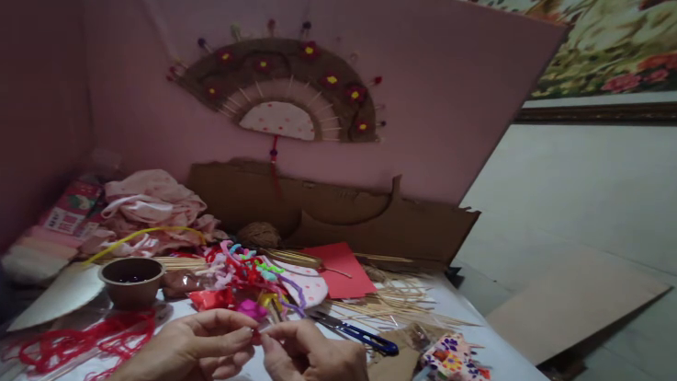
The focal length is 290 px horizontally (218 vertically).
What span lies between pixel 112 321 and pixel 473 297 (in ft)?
5.953

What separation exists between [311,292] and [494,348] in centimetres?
27.5

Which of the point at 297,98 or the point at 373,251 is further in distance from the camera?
the point at 373,251

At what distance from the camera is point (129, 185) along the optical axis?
0.426 m

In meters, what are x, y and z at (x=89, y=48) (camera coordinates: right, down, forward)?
(-0.381, -0.290, 0.432)

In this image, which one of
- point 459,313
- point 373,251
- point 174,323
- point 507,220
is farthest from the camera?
point 507,220

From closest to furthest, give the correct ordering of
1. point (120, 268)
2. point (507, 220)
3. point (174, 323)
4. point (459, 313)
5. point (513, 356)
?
point (174, 323) → point (120, 268) → point (513, 356) → point (459, 313) → point (507, 220)

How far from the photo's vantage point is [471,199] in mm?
1752

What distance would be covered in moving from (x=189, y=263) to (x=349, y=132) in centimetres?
42.9

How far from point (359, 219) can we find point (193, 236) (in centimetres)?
34.0

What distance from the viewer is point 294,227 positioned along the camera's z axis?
0.593m

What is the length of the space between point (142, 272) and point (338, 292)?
0.302 metres

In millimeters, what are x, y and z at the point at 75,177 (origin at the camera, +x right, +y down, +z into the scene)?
(-439, -36, 420)

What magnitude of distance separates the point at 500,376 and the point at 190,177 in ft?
2.087

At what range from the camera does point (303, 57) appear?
519 millimetres

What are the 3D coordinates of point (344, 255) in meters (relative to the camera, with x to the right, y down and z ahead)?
(0.011, 0.163, 0.540)

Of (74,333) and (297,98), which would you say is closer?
(74,333)

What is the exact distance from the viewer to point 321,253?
53.6 centimetres

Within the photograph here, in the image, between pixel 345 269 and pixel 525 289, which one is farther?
pixel 525 289

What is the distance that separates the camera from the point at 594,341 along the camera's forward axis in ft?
3.999

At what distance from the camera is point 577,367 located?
47.32 inches

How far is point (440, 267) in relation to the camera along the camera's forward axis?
27.59 inches

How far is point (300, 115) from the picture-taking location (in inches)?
21.44
